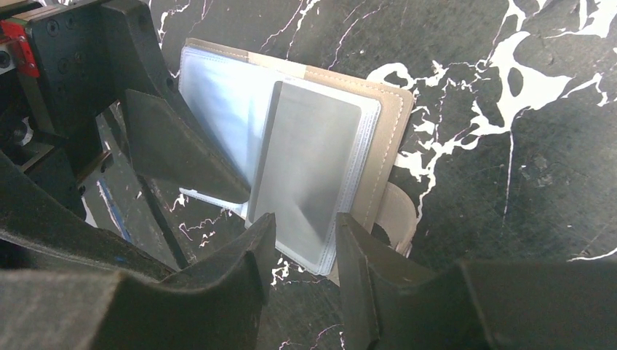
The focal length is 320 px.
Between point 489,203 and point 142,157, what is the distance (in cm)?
18.6

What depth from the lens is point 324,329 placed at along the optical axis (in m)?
0.187

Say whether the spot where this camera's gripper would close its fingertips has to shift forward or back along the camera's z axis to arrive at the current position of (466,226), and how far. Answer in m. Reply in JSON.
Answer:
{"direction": "back", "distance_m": 0.018}

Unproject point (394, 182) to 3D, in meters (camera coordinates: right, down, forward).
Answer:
(0.040, 0.002, 0.147)

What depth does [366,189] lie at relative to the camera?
151 mm

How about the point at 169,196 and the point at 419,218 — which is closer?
the point at 419,218

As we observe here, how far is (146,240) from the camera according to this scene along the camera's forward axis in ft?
1.023

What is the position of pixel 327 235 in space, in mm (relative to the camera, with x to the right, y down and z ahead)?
(9, 30, 165)

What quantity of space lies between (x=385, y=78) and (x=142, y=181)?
25.2 centimetres

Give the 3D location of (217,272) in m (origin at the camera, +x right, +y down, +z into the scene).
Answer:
(-0.023, 0.023, 0.078)

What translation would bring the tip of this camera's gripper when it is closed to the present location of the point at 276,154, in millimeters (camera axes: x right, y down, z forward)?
(-16, -32, 27)

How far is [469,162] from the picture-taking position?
0.127 meters

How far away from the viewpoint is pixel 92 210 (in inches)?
14.94

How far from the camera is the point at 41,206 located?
103mm

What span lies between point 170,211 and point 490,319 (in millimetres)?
279

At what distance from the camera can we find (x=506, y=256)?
0.124 m

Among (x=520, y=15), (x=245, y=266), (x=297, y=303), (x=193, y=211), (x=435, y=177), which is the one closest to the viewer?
(x=245, y=266)

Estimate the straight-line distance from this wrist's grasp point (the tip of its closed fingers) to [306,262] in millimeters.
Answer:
37

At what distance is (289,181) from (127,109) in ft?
0.318

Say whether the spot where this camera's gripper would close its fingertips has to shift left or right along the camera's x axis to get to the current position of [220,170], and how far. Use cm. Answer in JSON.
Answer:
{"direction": "left", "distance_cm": 5.1}

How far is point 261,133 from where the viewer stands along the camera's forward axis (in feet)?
0.590

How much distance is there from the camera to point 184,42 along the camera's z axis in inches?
8.83

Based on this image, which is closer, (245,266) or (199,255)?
(245,266)

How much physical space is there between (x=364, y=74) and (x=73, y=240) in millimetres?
134

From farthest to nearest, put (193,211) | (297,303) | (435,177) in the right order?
(193,211), (297,303), (435,177)

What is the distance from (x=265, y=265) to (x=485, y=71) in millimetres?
112

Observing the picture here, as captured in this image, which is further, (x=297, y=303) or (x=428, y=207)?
(x=297, y=303)
